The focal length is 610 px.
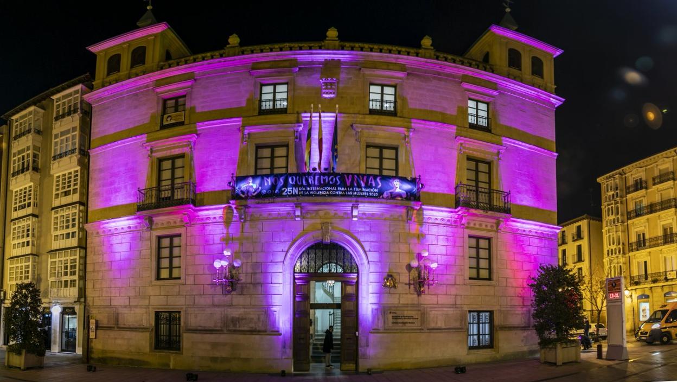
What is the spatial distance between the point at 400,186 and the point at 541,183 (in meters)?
9.35

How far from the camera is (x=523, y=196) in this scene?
30422 millimetres

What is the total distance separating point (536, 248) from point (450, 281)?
5.91 metres

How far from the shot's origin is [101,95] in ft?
104

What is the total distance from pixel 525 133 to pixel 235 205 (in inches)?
596

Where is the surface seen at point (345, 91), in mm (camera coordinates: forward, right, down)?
(27625, 331, -4497)

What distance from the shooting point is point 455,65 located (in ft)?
94.6

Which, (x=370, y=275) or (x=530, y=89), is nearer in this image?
(x=370, y=275)

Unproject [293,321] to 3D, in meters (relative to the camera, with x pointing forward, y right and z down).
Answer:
(25.94, -1.92, 5.53)

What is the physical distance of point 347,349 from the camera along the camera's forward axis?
25.8m

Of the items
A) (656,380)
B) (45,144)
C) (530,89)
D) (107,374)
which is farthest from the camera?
(45,144)

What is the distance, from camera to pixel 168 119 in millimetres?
29516

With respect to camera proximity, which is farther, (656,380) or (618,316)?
(618,316)

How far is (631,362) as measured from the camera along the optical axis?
85.5 ft

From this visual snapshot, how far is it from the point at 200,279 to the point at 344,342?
701cm

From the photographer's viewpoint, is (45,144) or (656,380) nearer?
(656,380)

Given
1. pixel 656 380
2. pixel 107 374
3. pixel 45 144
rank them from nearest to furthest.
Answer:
pixel 656 380
pixel 107 374
pixel 45 144

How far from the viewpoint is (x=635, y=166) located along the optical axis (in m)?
61.8

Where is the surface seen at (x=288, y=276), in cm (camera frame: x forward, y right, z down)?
(2616, -212, 365)

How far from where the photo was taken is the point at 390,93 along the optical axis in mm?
28188

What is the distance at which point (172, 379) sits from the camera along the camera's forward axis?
950 inches

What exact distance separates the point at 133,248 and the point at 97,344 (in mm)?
5152

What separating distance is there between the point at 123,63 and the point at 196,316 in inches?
537
